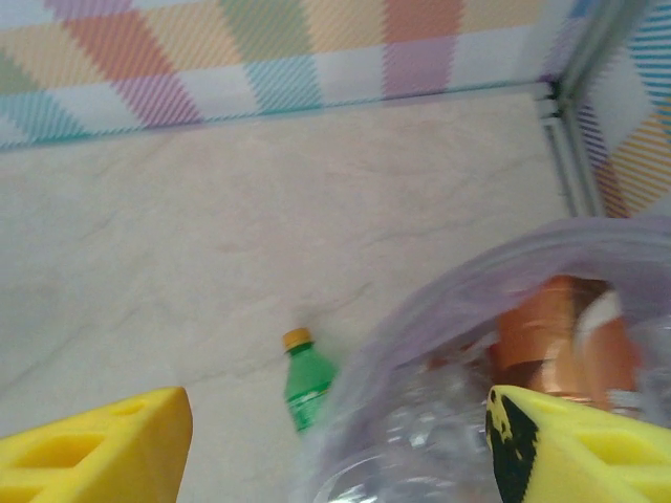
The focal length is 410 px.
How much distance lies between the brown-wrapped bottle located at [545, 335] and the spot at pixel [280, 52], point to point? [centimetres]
44.5
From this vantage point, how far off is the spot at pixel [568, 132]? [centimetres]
53.8
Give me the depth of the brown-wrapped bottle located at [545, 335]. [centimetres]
19.1
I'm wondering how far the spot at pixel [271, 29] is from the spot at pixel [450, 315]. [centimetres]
41.1
